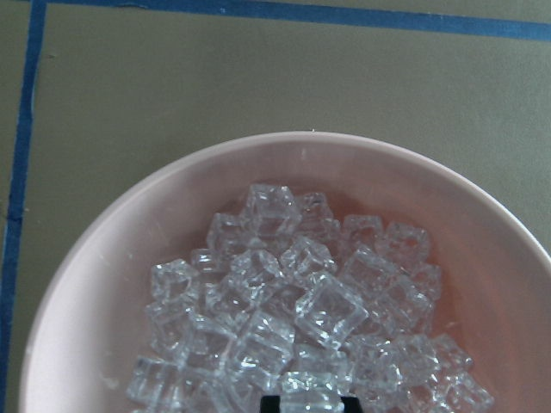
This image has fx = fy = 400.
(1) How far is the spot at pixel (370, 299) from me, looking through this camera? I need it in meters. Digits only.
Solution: 0.186
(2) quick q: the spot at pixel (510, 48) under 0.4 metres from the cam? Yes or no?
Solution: yes
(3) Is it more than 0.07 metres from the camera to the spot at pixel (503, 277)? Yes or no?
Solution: yes
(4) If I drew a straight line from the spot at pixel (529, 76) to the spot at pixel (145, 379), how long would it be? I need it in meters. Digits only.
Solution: 0.265
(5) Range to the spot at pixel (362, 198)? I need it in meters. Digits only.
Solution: 0.183
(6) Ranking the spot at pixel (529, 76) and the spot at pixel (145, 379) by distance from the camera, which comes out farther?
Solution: spot at pixel (529, 76)
